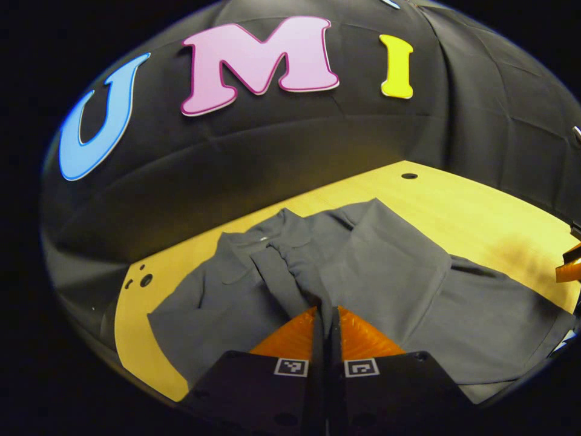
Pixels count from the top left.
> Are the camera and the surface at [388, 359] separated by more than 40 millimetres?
yes
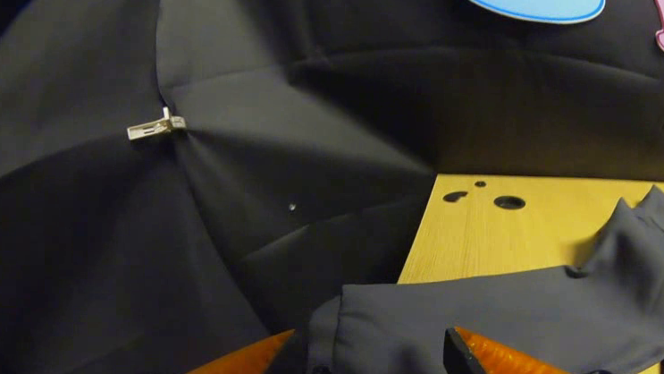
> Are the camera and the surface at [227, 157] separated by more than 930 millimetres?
no
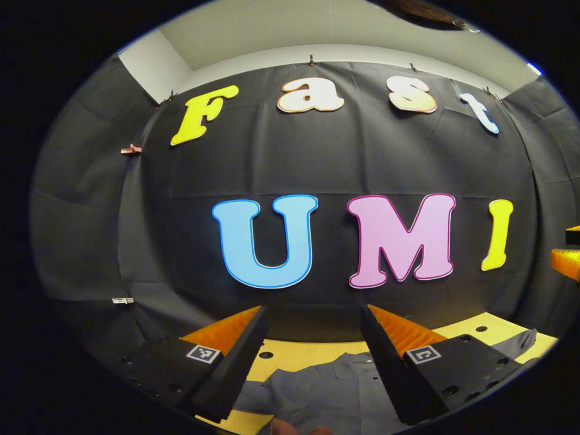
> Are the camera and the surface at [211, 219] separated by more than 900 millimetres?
no
